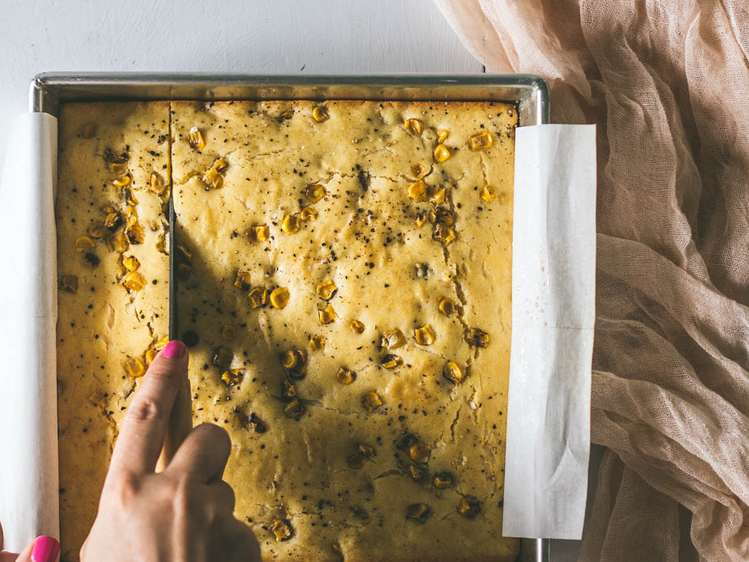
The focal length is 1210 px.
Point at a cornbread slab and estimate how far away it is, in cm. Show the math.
Position in the image: (304, 315)
Endpoints: (97, 104), (514, 557)
Apparent size = sqrt((514 - 97)**2 + (557 - 104)**2) = 616 px
Physical size ~ 26.5 cm
Depth = focal length * physical size / apparent size = 1210 * 26.5 / 616 = 52.1 cm
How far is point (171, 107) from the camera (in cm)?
52.4
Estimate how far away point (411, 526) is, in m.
0.521
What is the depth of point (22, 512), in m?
0.497
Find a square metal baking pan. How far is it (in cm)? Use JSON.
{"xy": [331, 87], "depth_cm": 51.4}
